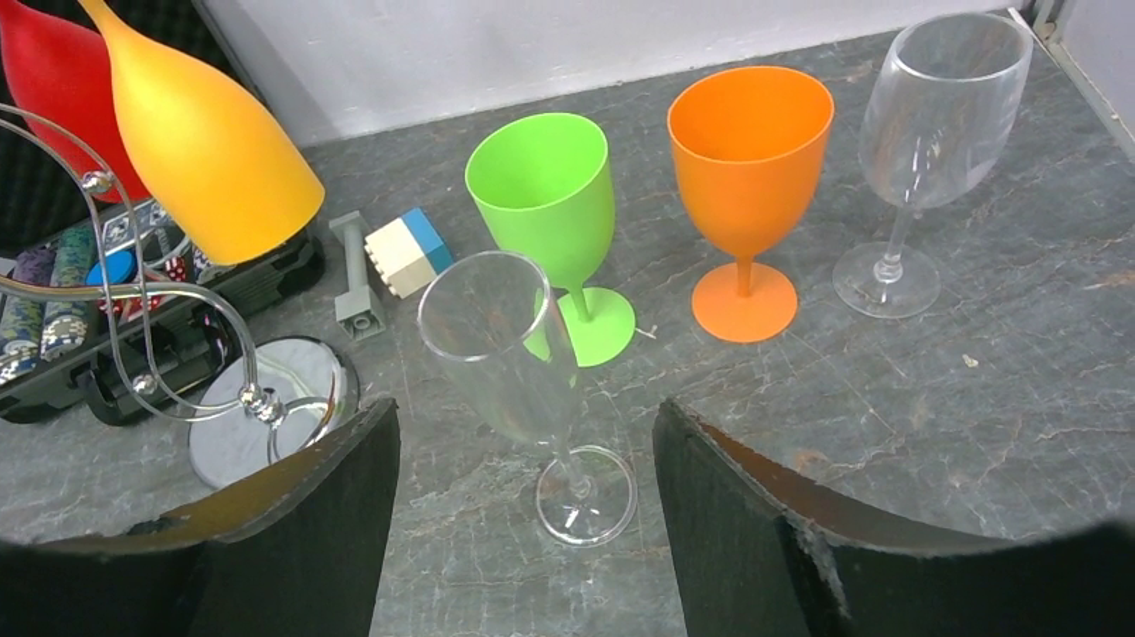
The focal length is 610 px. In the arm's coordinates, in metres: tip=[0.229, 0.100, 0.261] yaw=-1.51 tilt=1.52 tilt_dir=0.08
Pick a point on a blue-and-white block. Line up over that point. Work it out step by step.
Blue-and-white block: at (409, 253)
Where the gripper would land: (649, 622)
Gap right in the picture: about -0.172 m
Gap up in the picture: about 0.301 m
Picture right, in the arm's axes = (cos(yaw), sin(yaw)) = (cos(-1.51), sin(-1.51)) = (0.061, -0.998)
Picture up, in the arm's axes = (-sin(yaw), cos(yaw)) = (0.998, 0.061)
Move = gap right * picture right + gap up * picture up = -0.172 * (0.061, -0.998) + 0.301 * (0.998, 0.061) = (0.290, 0.190) m
Target = tip + move = (0.229, 0.100) + (0.290, 0.190) = (0.519, 0.290) m
Distance to move = sqrt(0.290^2 + 0.190^2) = 0.347 m
Lined up already (within 0.02 m)? 0.347 >= 0.02, so no
